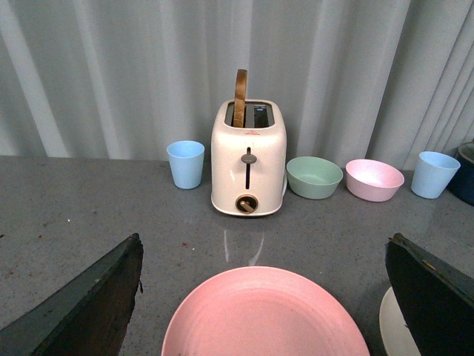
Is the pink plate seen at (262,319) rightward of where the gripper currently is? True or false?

True.

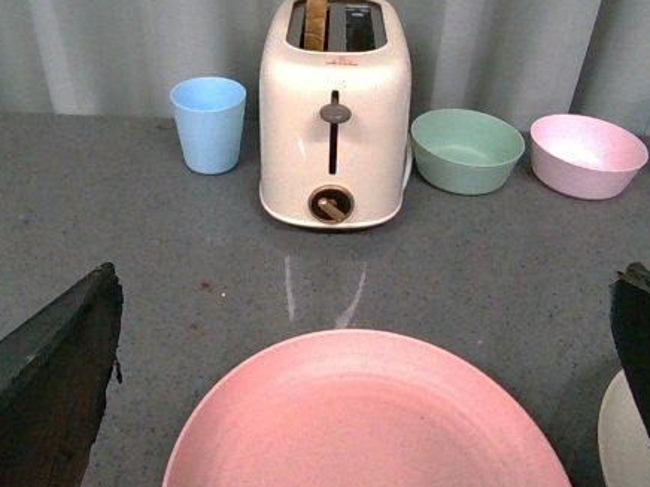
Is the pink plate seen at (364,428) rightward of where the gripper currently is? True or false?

True.

